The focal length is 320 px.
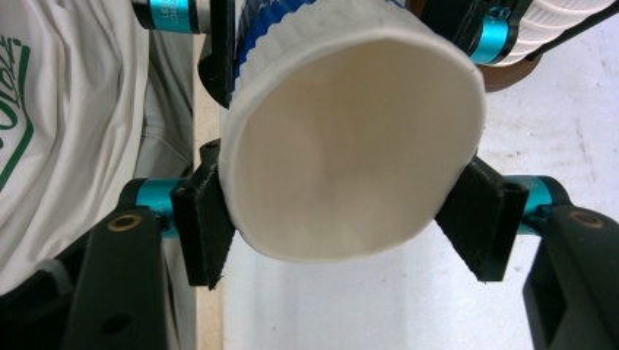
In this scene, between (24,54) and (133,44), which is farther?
(133,44)

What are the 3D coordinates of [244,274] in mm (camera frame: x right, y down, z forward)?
(-38, 59, 186)

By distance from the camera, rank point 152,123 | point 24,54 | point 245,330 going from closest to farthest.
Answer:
1. point 245,330
2. point 24,54
3. point 152,123

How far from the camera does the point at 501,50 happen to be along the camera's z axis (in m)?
0.10

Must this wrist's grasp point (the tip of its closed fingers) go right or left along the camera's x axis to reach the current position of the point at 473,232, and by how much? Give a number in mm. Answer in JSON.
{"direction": "right", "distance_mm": 31}

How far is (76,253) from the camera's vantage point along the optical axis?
0.06 metres

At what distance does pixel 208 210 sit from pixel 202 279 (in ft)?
0.06

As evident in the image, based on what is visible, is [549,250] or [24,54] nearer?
[549,250]

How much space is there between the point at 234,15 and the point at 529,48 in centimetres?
20.0

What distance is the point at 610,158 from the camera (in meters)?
0.24

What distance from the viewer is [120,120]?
24.8cm

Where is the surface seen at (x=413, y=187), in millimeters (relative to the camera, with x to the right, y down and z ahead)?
(29, 4, 90)

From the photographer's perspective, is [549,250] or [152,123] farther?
[152,123]

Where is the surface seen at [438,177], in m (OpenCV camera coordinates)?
(0.034, 0.001, 0.084)

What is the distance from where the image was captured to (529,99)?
0.763 ft

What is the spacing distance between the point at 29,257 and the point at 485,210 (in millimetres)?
268

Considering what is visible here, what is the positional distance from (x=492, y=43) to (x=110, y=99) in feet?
0.84

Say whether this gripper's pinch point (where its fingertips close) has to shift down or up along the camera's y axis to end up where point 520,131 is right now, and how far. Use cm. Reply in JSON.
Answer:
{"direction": "up", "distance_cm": 3.7}

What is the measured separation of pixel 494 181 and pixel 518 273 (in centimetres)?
18.5

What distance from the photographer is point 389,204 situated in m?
0.09

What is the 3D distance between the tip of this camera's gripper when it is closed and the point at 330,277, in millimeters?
98

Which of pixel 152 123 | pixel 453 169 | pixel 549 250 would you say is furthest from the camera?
pixel 152 123

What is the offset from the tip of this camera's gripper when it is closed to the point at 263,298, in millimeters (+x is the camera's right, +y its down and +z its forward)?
(-36, 66, 73)

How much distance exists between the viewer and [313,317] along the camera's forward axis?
188 mm

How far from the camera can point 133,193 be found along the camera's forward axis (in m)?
0.07

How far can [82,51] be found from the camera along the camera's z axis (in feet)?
0.73

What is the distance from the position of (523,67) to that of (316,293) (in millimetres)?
212
